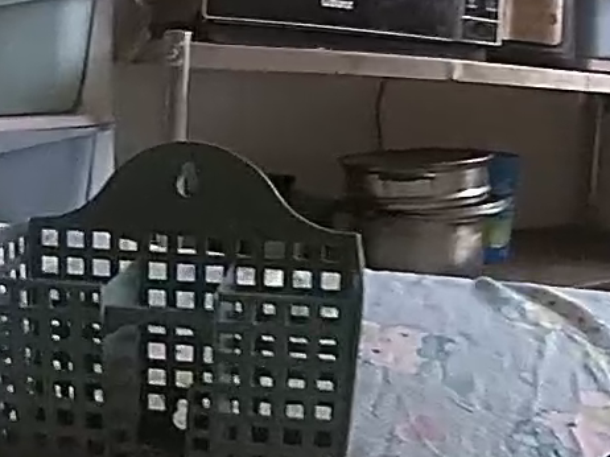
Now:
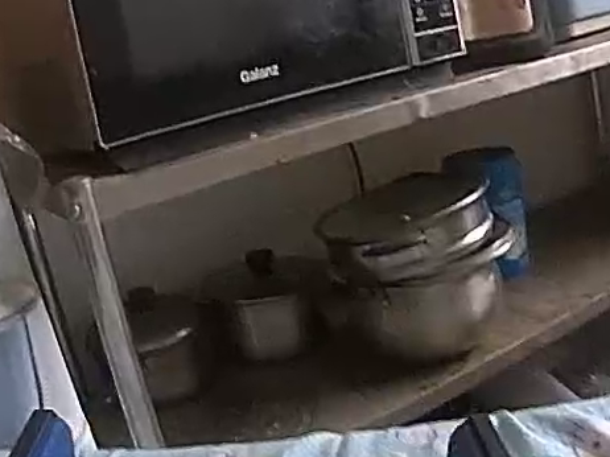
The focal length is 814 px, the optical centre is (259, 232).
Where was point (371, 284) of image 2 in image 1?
[377, 209]
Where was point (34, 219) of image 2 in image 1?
[123, 67]
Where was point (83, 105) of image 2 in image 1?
out of view
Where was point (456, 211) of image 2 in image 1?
[463, 165]
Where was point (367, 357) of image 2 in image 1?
hidden
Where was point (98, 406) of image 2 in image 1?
hidden
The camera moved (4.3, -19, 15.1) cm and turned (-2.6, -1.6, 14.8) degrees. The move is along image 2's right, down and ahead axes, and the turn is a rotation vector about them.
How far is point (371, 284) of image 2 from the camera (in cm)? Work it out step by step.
Same point in image 1: (377, 209)
Lens distortion: small
With the camera's turn undone = (377, 209) rotated by (2.6, 1.6, -14.8) degrees = (386, 140)
Shift in y = 140 - 284 = -144 px
Pixels from centre = 140 - 232 = -92 px
Depth = (focal length * move down - pixels from centre * move ahead) / shift = (814 * (-19) - (-92) * 15.1) / (-144) = (-15466 - (-1389.2)) / (-144) = -14076.8 / (-144) = 97.8 cm
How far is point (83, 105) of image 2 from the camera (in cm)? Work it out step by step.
Same point in image 1: out of view, so can't triangulate
Depth ≈ 75.0 cm
